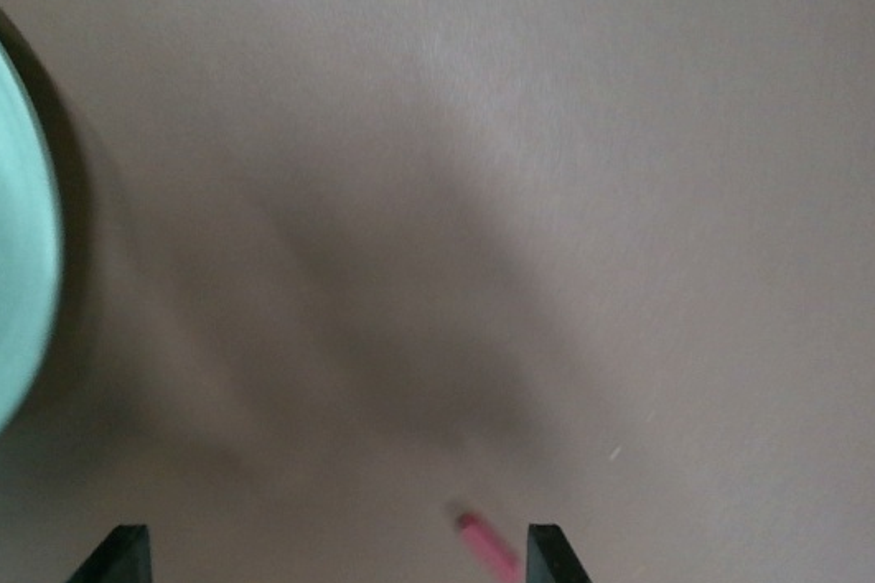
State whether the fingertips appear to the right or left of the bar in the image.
left
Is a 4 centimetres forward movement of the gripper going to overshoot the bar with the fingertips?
No.
